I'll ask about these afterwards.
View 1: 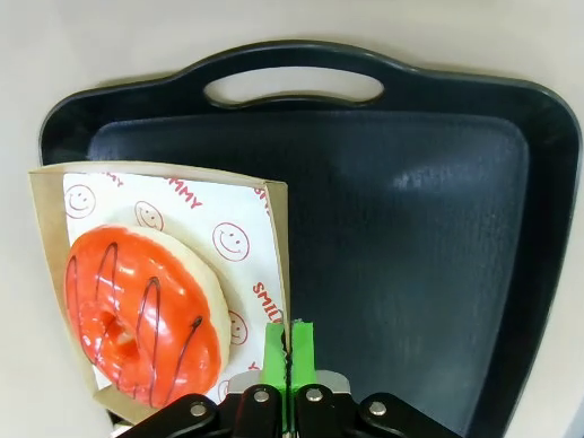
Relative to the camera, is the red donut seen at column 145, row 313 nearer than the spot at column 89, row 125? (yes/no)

Yes

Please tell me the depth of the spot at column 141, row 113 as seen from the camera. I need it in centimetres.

Roughly 20.6 cm

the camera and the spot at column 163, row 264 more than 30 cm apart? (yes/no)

No

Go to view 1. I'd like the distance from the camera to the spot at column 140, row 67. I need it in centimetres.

Roughly 20.2 cm

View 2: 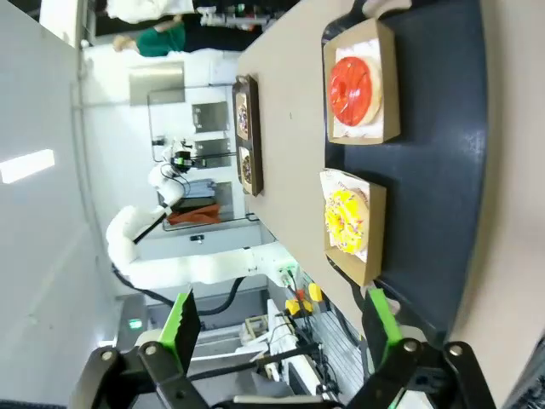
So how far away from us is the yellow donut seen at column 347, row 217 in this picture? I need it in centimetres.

Roughly 41.2 cm

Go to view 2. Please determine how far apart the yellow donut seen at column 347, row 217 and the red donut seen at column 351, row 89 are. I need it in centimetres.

Roughly 16.9 cm

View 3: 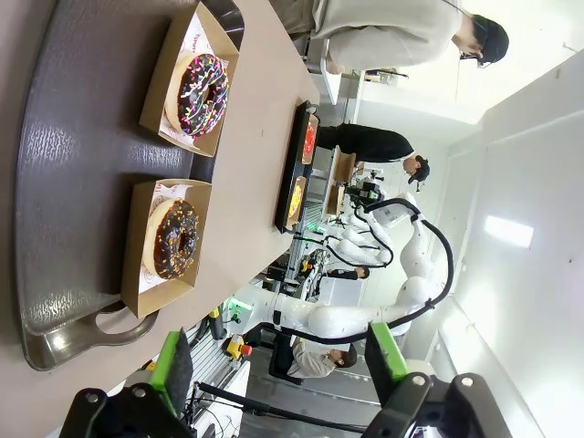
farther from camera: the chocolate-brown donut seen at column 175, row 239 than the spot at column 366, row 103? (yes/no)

No

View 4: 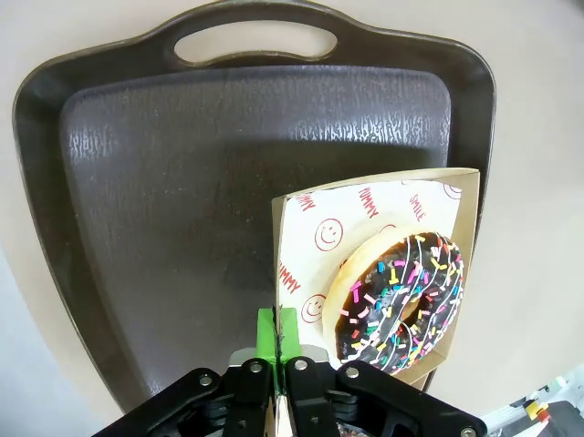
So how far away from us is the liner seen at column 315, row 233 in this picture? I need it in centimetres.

Roughly 14.6 cm

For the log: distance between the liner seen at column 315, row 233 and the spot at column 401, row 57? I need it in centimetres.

Roughly 12.0 cm

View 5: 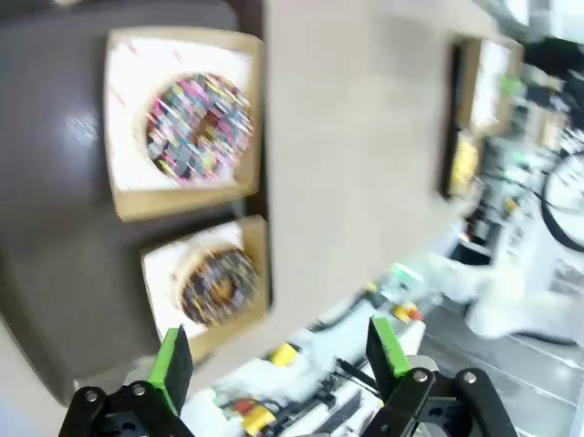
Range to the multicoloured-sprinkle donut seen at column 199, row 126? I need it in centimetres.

Roughly 24.7 cm

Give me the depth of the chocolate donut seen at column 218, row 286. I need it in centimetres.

Roughly 32.9 cm

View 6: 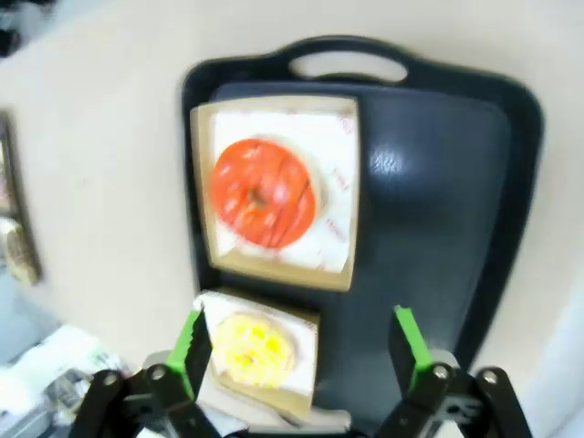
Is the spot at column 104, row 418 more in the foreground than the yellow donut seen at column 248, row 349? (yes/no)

Yes

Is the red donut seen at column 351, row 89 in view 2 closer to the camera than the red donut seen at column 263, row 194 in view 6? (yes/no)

No

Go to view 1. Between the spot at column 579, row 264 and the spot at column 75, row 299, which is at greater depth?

The spot at column 579, row 264

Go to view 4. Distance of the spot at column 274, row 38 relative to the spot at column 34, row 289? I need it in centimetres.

Roughly 25.6 cm

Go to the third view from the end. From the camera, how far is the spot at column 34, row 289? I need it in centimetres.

Roughly 20.9 cm

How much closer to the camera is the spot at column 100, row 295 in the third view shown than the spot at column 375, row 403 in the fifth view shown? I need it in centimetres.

92.4 cm

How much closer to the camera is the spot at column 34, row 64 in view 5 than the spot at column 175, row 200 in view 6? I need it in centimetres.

16.4 cm

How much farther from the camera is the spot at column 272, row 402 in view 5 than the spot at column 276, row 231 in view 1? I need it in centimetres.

65.8 cm

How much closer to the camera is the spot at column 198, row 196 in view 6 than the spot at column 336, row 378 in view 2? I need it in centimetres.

62.3 cm

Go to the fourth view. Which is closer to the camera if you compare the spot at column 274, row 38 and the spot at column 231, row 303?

The spot at column 274, row 38

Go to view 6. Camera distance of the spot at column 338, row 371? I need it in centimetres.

Roughly 33.9 cm

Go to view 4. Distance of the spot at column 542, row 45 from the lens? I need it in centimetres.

Roughly 18.3 cm

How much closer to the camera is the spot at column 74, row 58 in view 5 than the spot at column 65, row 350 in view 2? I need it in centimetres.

206.7 cm

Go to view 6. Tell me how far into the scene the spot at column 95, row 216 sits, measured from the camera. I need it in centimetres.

Roughly 41.3 cm

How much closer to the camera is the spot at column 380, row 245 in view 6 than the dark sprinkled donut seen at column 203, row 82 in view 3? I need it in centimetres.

4.6 cm

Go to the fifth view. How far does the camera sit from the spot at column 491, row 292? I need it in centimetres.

Roughly 81.9 cm

